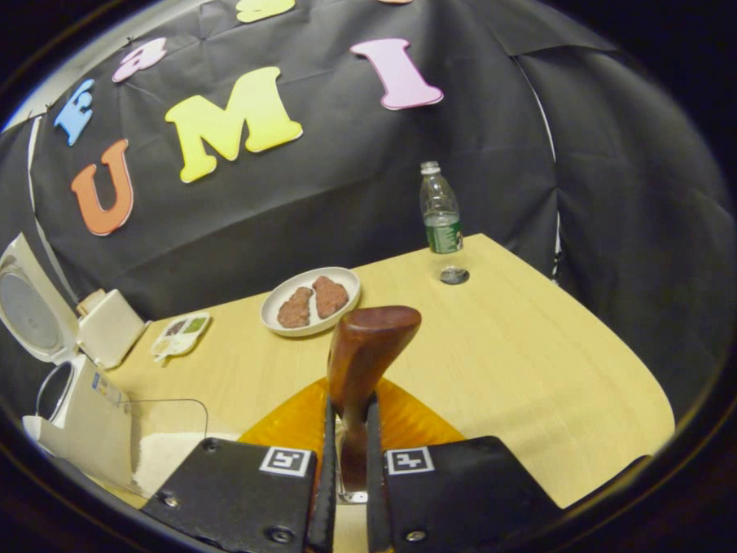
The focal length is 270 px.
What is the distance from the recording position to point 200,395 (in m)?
0.31

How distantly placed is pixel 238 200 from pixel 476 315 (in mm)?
597

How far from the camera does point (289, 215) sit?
1.993 ft

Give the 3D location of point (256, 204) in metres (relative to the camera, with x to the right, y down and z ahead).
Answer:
(-0.273, -0.205, 0.584)

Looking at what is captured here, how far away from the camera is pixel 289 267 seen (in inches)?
26.09

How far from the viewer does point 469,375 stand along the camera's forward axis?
0.26 meters

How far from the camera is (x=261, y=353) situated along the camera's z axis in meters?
0.39

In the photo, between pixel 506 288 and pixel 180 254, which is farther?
pixel 180 254

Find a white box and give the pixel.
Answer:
(107, 327)

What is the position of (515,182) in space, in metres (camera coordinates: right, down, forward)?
(0.444, -0.314, 0.649)

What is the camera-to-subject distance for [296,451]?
0.07 m

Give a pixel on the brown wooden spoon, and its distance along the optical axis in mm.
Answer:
(367, 347), 86 mm

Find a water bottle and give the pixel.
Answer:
[440, 213]

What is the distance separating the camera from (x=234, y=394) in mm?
310

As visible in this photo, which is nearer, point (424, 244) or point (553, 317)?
point (553, 317)

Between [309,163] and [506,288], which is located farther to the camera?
[309,163]

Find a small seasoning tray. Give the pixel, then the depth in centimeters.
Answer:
(181, 335), 47.0 centimeters

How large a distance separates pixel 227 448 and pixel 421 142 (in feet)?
2.33

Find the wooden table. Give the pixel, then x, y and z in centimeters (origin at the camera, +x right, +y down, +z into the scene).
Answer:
(543, 368), at (20.2, 11.8, 23.2)

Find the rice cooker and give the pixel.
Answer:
(70, 401)

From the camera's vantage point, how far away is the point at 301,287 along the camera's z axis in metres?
0.53

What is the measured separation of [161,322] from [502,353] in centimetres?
81.9

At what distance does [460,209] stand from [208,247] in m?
0.69
